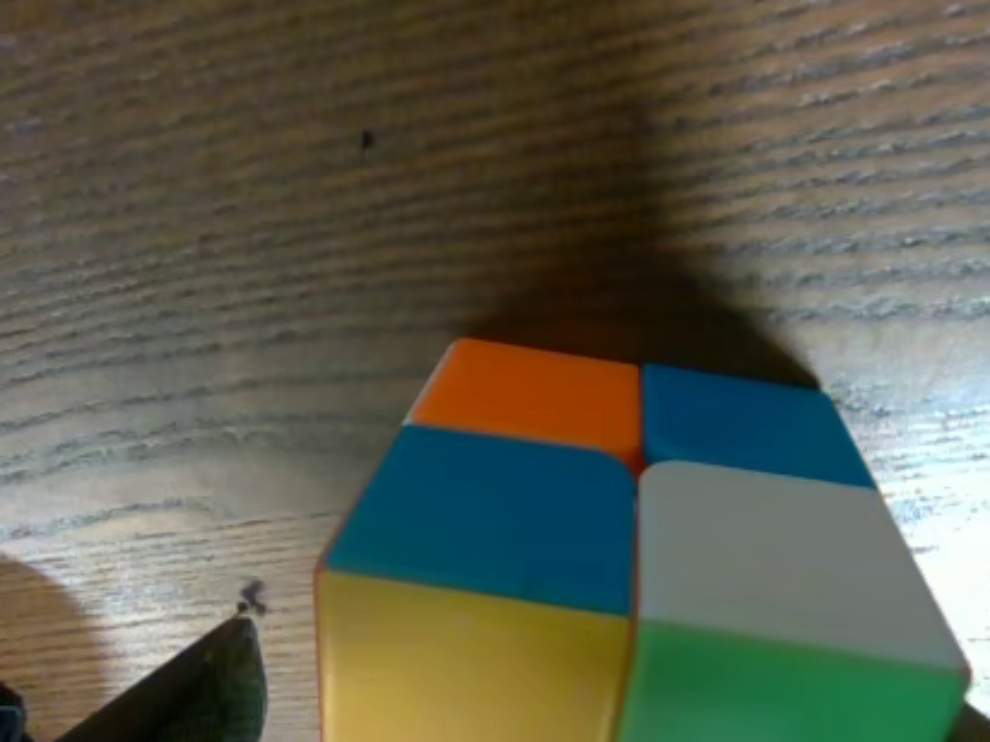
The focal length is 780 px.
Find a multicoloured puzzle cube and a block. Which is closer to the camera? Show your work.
Multicoloured puzzle cube: at (637, 634), depth: about 6.2 cm
Block: at (509, 391), depth: about 9.4 cm
Compare the depths: 6.2 < 9.4
Answer: multicoloured puzzle cube
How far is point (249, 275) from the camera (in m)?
0.11
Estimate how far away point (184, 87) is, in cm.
9.9
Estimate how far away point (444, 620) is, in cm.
6.4
